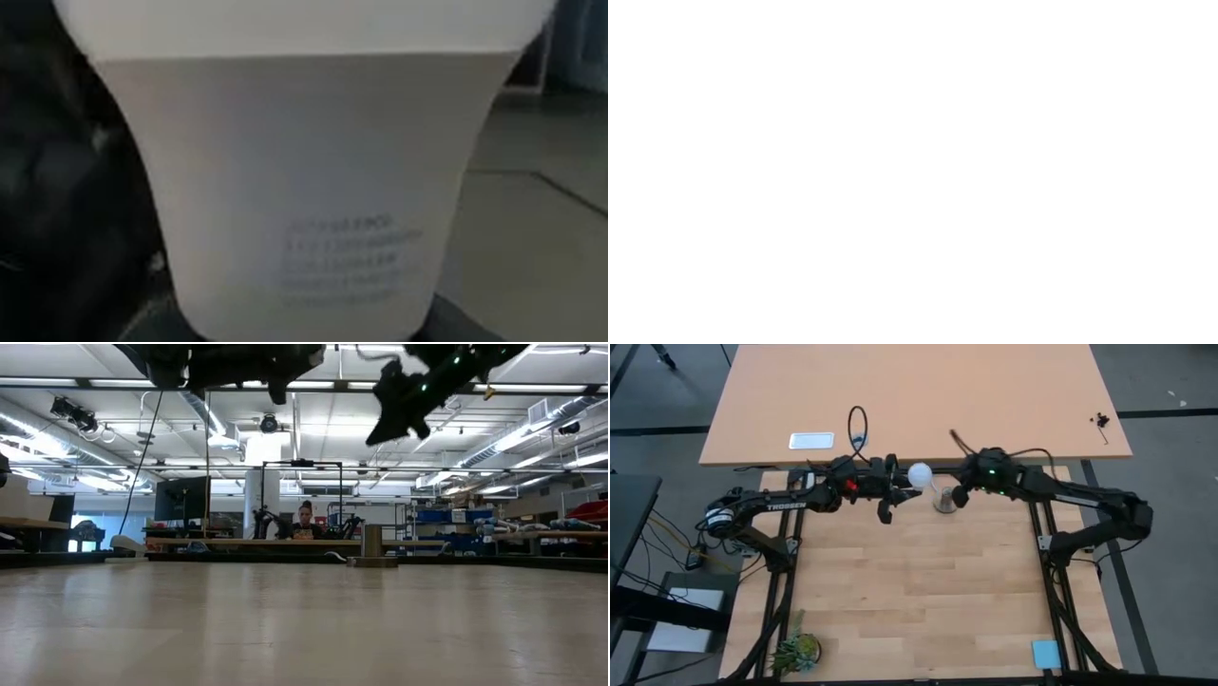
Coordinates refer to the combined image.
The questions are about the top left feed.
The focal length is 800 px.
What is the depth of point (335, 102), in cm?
7.4
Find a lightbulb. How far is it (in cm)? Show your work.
Pixel: (301, 35)
Edges: (87, 55), (520, 55)
Size in pixels = 520 − 87 = 433 px
True size ≈ 4.2 cm
Distance = focal length × true size ÷ size in pixels = 800 × 4.2 ÷ 433 = 7.8 cm
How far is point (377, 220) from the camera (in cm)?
8.0
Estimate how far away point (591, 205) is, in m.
4.31
